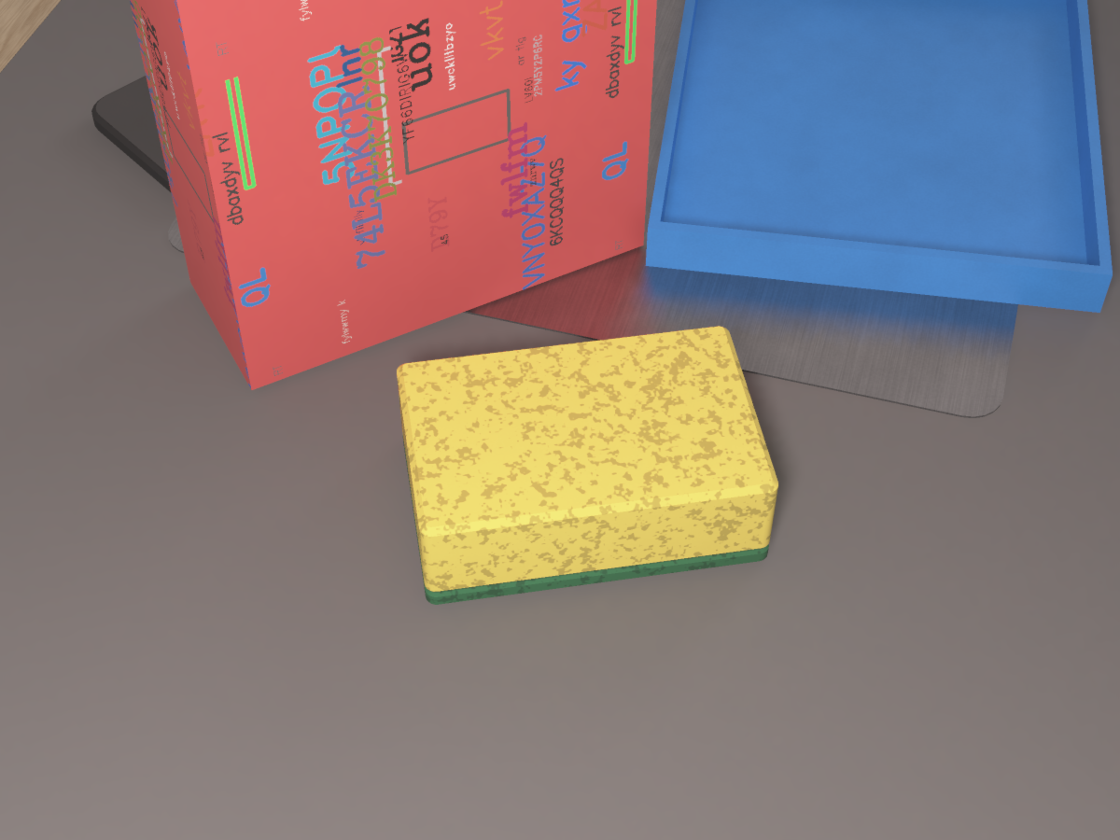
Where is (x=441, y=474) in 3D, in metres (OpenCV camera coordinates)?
(-0.036, 0.017, 0.531)

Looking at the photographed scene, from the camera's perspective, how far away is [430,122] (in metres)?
0.559

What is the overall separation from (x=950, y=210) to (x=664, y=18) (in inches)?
6.44

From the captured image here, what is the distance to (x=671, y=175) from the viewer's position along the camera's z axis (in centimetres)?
67.5

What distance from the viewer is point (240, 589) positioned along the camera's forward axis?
549 millimetres

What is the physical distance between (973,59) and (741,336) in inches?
7.53

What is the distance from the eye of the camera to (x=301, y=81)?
1.713ft

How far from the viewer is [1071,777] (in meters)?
0.506

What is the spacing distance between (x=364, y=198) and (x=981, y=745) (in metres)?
0.258

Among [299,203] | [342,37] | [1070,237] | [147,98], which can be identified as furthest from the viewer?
[147,98]

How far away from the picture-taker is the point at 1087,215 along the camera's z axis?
0.652 metres

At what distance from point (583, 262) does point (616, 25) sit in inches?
4.03

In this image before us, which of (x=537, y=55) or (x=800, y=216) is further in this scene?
(x=800, y=216)

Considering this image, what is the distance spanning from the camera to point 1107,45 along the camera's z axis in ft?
2.420

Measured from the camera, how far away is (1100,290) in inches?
24.51

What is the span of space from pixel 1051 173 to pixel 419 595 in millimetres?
309

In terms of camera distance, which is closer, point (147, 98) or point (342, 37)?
point (342, 37)

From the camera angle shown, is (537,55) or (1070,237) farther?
(1070,237)

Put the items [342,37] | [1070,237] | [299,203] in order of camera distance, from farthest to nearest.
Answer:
1. [1070,237]
2. [299,203]
3. [342,37]

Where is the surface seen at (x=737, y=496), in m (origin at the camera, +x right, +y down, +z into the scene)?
(0.054, 0.023, 0.528)

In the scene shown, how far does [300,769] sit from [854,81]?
0.374 metres

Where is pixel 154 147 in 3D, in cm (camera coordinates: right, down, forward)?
(-15.8, -10.6, 67.7)

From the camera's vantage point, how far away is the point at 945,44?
73.1 centimetres
